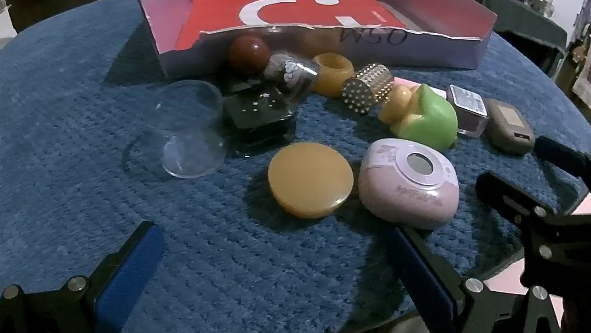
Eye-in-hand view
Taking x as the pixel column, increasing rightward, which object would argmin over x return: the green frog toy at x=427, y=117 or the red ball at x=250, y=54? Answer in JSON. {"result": "the red ball"}
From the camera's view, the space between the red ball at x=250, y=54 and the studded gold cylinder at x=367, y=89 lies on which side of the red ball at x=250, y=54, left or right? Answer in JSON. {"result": "right"}
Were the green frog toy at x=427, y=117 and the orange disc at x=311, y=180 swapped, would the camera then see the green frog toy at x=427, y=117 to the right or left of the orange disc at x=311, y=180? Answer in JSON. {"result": "left"}
